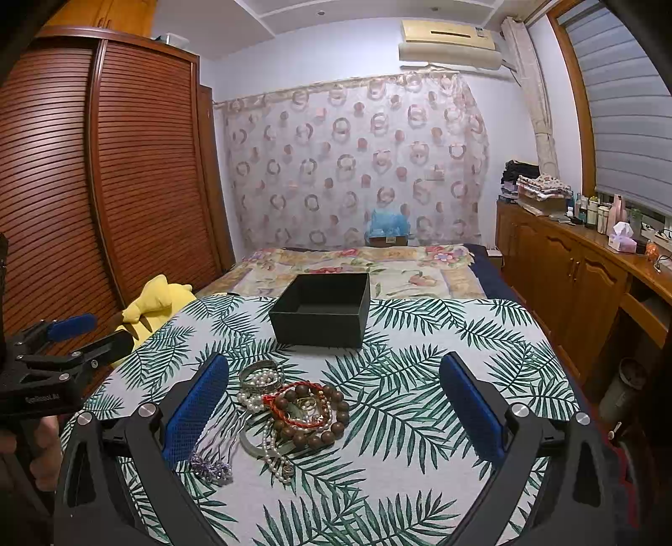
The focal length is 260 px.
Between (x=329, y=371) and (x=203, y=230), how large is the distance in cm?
132.0

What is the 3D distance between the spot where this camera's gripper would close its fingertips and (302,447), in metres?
0.15

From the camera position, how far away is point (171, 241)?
1075 millimetres

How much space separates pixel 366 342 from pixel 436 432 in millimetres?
168

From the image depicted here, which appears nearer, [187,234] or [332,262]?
[187,234]

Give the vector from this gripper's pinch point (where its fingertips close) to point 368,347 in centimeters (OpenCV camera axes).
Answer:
(4.6, 5.2, 21.9)

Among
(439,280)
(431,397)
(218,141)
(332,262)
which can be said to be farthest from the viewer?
(218,141)

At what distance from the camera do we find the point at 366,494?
6.50 inches

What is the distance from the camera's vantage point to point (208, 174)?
4.293 feet

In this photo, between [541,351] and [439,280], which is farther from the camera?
[439,280]

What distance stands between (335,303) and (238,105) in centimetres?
240.9

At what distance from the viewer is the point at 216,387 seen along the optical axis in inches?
3.76

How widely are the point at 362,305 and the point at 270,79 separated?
2.46m

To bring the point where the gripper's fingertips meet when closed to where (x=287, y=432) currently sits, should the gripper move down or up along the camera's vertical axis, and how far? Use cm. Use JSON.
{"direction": "down", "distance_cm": 10.6}

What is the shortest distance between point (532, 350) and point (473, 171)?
202.1 centimetres

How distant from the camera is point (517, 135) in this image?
1.55 metres

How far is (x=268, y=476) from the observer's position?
0.615 feet

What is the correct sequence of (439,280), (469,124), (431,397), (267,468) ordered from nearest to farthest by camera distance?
(267,468) → (431,397) → (439,280) → (469,124)

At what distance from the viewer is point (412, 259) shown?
1381mm

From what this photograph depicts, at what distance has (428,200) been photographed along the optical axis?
2.00m

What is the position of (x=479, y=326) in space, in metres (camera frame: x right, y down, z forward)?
(0.220, 0.065, 0.347)

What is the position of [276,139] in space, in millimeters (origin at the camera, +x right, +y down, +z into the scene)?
(-515, -1272, 1994)

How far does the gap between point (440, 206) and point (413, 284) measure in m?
1.21

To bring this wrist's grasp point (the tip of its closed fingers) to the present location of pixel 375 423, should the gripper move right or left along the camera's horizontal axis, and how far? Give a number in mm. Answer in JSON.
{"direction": "right", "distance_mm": 41}

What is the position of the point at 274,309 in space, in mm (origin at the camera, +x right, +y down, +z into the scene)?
(-87, 38, 369)

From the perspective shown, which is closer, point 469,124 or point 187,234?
point 187,234

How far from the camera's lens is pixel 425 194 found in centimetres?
198.3
